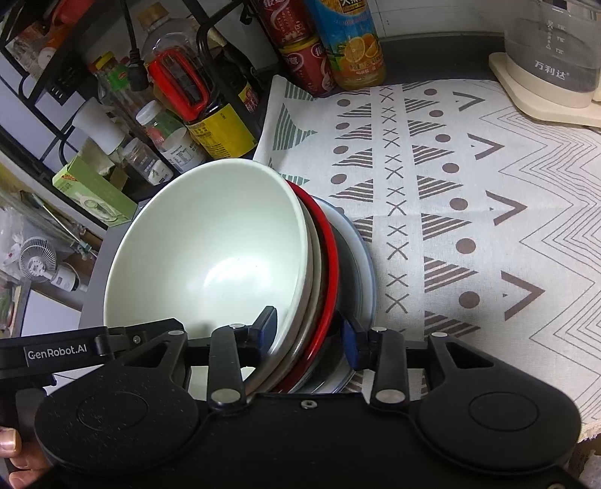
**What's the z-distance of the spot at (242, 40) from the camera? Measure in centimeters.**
34.7 centimetres.

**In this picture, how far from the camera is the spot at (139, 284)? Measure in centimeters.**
16.8 centimetres.

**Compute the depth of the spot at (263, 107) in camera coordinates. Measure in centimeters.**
33.1 centimetres.

